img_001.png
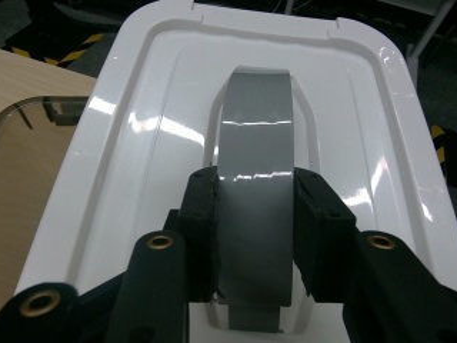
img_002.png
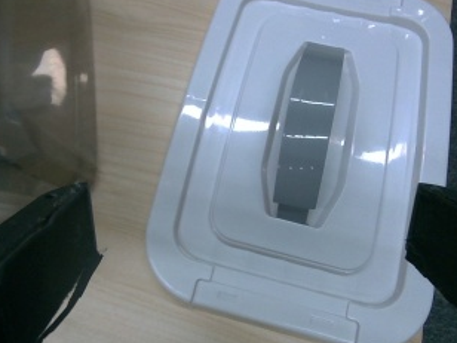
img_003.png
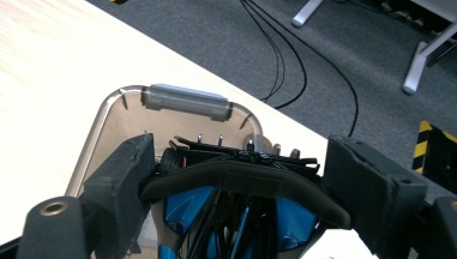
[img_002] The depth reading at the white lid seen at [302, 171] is 0.18 m.
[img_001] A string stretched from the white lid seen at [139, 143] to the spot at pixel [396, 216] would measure 0.11 m.
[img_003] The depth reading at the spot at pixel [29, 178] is 0.32 m.
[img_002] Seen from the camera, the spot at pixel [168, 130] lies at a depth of 0.22 m.
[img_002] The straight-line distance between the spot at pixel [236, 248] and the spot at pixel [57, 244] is 0.14 m.
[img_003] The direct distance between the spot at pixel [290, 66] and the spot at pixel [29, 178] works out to 1.29 m.
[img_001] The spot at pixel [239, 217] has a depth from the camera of 0.09 m.
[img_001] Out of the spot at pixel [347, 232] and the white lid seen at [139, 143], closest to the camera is the spot at pixel [347, 232].
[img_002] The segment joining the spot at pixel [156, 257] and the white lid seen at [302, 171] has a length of 0.10 m.
